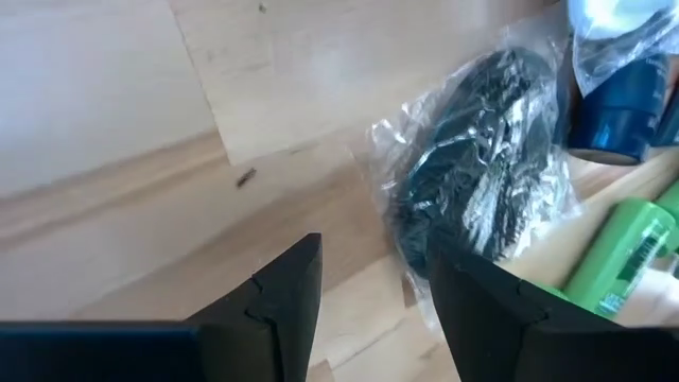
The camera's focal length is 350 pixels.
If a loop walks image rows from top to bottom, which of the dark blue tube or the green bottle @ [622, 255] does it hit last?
the green bottle
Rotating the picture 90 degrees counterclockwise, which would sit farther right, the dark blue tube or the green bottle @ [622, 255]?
the green bottle
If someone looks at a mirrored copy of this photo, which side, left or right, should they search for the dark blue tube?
left
